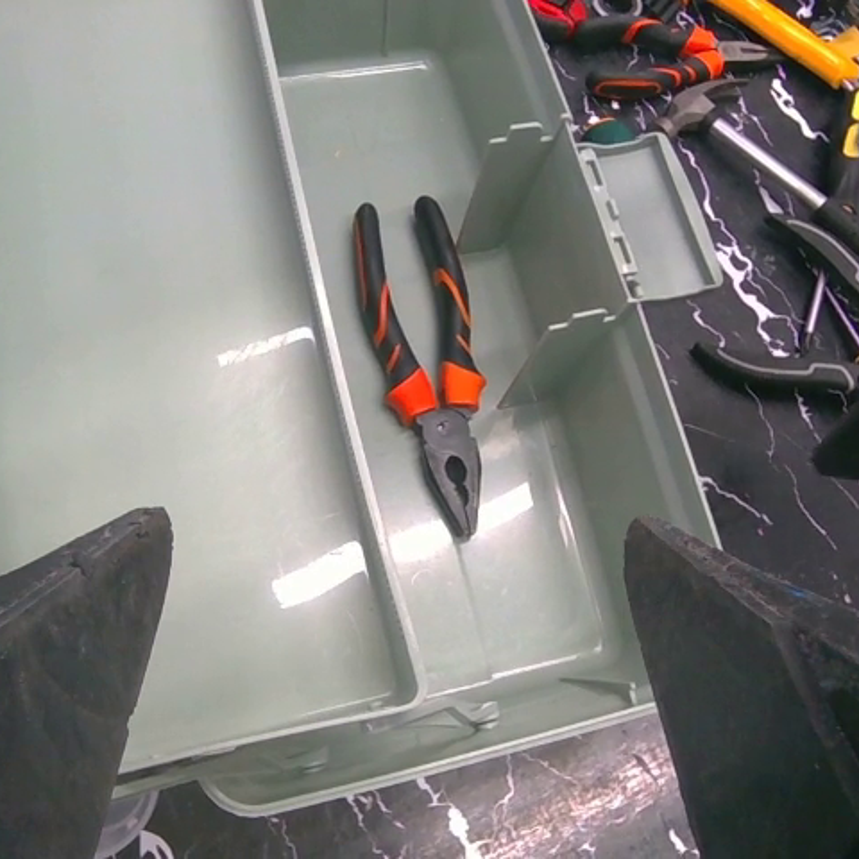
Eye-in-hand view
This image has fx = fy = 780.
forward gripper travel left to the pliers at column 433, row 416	7.5 in
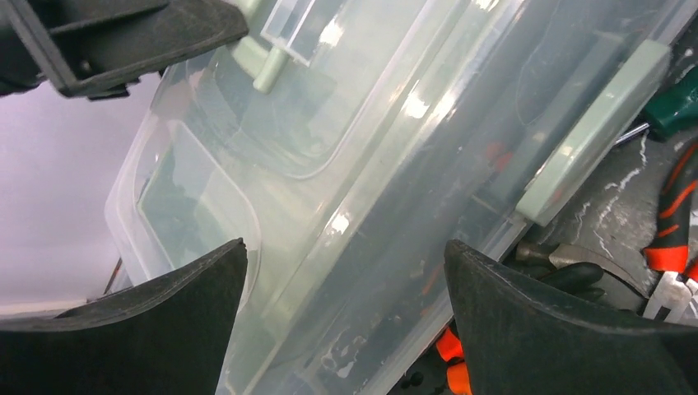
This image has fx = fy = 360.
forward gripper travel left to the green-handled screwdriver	4.1 in
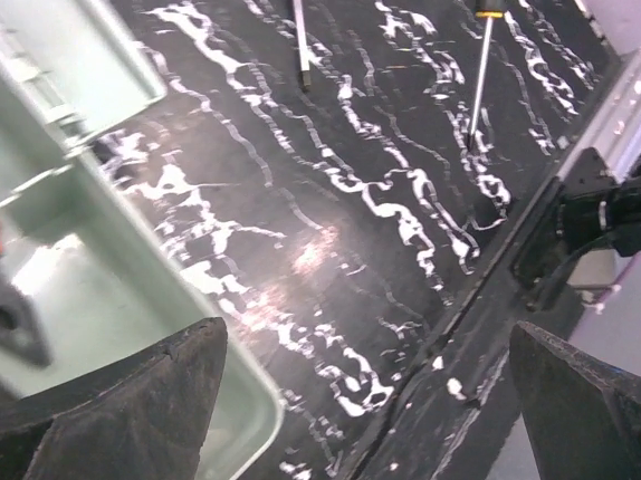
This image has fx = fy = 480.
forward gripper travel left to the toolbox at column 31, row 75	4.4 in
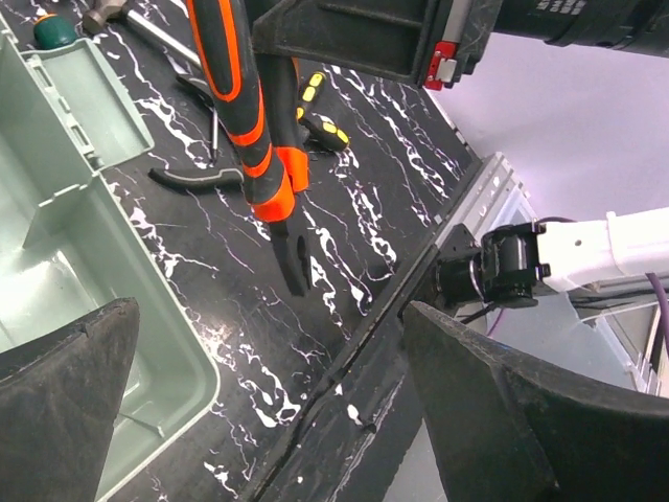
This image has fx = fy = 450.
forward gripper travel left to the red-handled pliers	3.8 in
